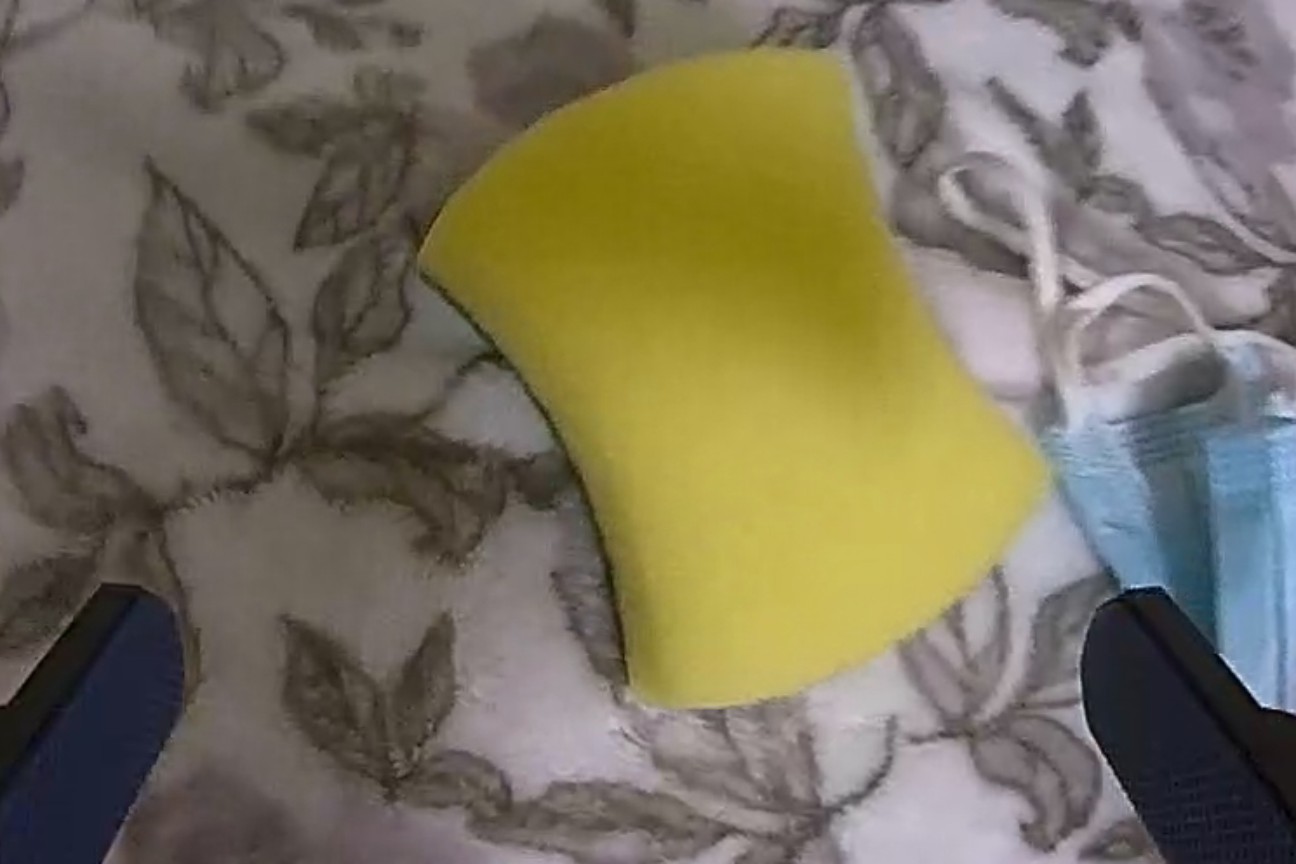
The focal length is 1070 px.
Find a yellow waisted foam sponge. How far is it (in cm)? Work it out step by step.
Position in the image: (736, 385)
Edge pixels: (599, 92), (879, 654)
Size in pixels = sqrt((879 - 599)^2 + (654 - 92)^2) = 628 px
Actual size: about 10.0 cm
Depth = focal length * actual size / size in pixels = 1070 * 10.0 / 628 = 17.0 cm
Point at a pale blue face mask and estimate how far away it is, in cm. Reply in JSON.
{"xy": [1215, 489], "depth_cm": 17.8}
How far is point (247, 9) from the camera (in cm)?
20.5
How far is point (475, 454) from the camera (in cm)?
18.4
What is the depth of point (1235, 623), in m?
0.17
